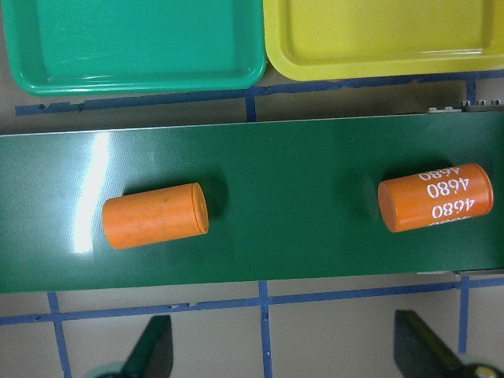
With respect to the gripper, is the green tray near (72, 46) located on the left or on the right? left
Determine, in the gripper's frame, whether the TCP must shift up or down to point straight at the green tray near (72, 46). up
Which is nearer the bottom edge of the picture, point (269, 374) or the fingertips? point (269, 374)
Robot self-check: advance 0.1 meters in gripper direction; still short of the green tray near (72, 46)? yes
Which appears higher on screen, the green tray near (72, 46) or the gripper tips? the green tray near (72, 46)
